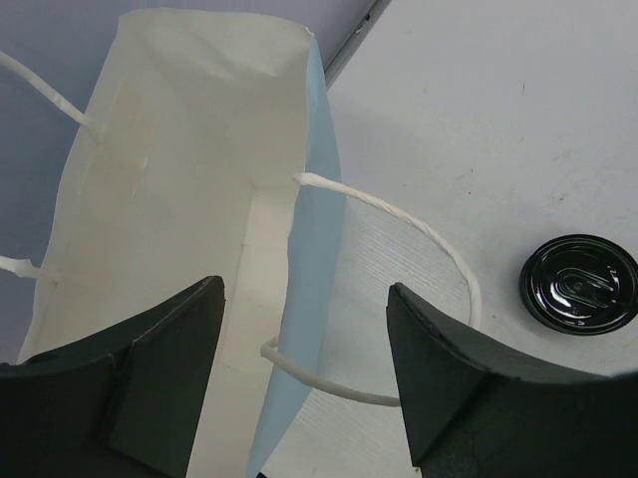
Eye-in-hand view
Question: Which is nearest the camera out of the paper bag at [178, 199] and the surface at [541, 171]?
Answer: the paper bag at [178, 199]

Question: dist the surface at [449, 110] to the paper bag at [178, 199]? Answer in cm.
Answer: 31.7cm

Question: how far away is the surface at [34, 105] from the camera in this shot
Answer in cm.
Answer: 24.5cm

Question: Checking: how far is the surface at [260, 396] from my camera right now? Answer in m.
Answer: 0.420m

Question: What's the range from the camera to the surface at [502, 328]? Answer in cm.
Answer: 39.8cm

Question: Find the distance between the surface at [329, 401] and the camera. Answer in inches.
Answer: 16.0in

